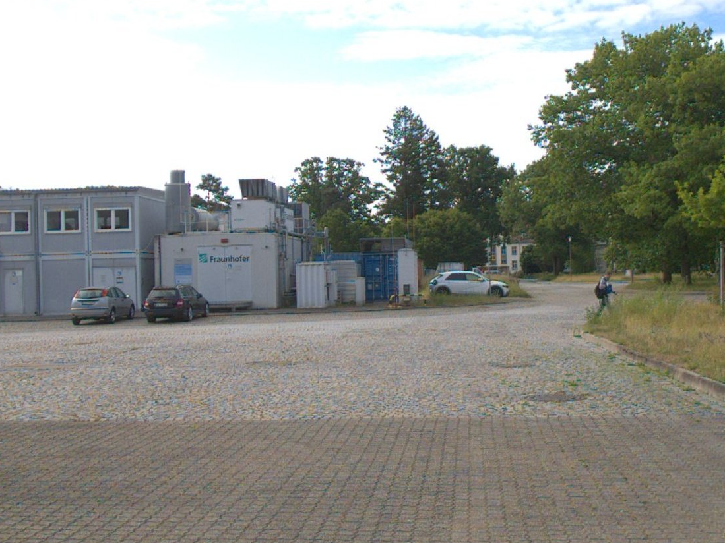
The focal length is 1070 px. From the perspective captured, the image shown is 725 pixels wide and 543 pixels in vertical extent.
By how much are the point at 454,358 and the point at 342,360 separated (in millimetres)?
2170

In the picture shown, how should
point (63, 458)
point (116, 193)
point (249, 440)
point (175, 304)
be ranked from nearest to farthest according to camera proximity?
point (63, 458)
point (249, 440)
point (175, 304)
point (116, 193)

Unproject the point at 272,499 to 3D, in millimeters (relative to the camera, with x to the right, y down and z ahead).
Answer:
(-609, 1483, 7297)

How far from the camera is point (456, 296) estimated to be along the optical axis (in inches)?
2388

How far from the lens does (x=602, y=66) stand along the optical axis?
2856 inches

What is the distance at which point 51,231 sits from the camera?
5330 cm

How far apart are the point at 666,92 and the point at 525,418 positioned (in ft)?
186

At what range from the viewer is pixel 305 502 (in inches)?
283

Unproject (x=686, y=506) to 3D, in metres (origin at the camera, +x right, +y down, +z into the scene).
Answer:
(2.07, 1.44, 6.74)

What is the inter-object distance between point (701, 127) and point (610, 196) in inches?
284

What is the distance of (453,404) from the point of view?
12274 mm

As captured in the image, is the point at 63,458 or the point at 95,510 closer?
the point at 95,510

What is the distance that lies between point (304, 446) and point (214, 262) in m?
42.1

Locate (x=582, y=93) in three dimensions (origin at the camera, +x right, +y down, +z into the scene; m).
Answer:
(15.54, -12.01, 74.52)

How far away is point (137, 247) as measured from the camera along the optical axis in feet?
169

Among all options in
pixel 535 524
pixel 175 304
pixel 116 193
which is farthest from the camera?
pixel 116 193

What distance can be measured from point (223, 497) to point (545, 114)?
71.2 m

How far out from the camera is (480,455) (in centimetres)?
889

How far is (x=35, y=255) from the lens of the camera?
52.0m

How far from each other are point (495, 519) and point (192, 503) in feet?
6.78

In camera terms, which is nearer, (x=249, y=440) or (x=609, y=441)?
(x=609, y=441)

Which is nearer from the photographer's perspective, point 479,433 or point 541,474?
point 541,474

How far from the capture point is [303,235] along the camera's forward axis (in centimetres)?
6063
